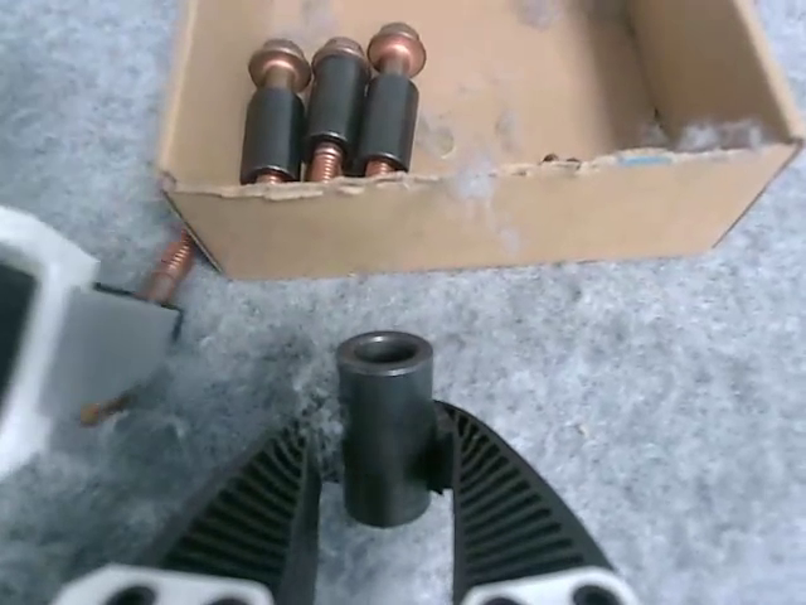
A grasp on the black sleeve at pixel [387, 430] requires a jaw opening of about 1.8 cm.
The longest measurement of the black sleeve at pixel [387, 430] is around 3.9 cm.
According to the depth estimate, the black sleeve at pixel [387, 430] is 10.5 cm from the camera.
